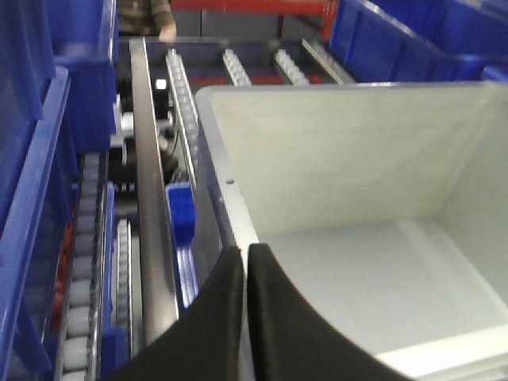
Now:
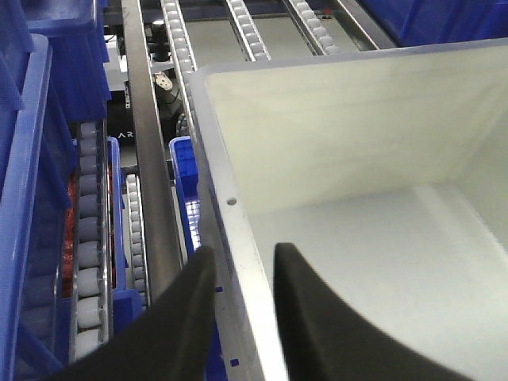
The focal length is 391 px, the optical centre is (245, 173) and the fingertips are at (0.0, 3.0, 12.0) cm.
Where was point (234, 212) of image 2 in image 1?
[232, 188]
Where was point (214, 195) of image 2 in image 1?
[214, 184]
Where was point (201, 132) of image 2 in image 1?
[204, 131]
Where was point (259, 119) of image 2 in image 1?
[254, 138]
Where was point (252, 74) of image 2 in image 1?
[249, 95]
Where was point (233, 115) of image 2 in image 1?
[232, 131]
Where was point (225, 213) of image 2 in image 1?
[224, 190]
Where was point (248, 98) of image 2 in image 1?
[245, 117]
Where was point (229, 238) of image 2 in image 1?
[228, 208]
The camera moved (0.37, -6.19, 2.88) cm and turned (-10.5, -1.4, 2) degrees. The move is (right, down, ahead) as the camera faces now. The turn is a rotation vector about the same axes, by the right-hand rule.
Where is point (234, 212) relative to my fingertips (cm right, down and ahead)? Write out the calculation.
Match in image 1: (232, 188)
Lens distortion: small
With the camera's turn undone = (232, 188) rotated by (10.5, 1.4, -2) degrees = (241, 116)
Disparity in y = 116 - 212 = -96 px
Pixels from centre = 116 - 173 = -57 px
Depth = (focal length * move down - pixels from centre * move ahead) / disparity = (391 * (-6.19) - (-57) * 2.88) / (-96) = (-2420.29 - (-164.16)) / (-96) = -2256.13 / (-96) = 23.5 cm
Right of the camera = (x - centre x) * depth / focal length = (234 - 245) * 23.5 / 391 = -0.7 cm
Down from the camera = (y - centre y) * depth / focal length = (212 - 173) * 23.5 / 391 = 2.3 cm
Offset = (right, down, depth) - fingertips = (-0.7, 2.3, 23.5) - (0.0, 3.0, 12.0) = (-0.7, -0.7, 11.5) cm
Between the fingers? no
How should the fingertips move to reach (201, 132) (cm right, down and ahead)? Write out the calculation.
Match in image 1: (204, 131)
Lens distortion: small
With the camera's turn undone = (204, 131) rotated by (10.5, 1.4, -2) degrees = (210, 58)
Disparity in y = 58 - 132 = -74 px
Pixels from centre = 58 - 173 = -115 px
Depth = (focal length * move down - pixels from centre * move ahead) / disparity = (391 * (-6.19) - (-115) * 2.88) / (-74) = (-2420.29 - (-331.2)) / (-74) = -2089.09 / (-74) = 28.2 cm
Right of the camera = (x - centre x) * depth / focal length = (201 - 245) * 28.2 / 391 = -3.2 cm
Down from the camera = (y - centre y) * depth / focal length = (132 - 173) * 28.2 / 391 = -3.0 cm
Offset = (right, down, depth) - fingertips = (-3.2, -3.0, 28.2) - (0.0, 3.0, 12.0) = (-3.2, -6.0, 16.2) cm
Between the fingers? no
